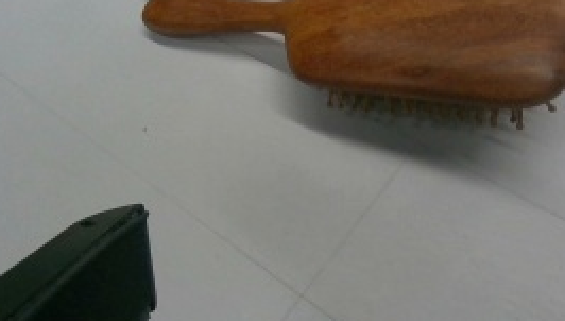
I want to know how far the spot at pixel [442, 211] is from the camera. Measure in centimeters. around 20 centimeters
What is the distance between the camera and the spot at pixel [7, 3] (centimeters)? around 35 centimeters
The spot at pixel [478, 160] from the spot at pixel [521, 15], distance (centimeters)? around 7 centimeters
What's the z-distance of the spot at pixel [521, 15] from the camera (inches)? around 7 inches
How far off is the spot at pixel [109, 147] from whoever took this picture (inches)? around 10 inches
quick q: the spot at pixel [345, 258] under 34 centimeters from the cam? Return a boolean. true
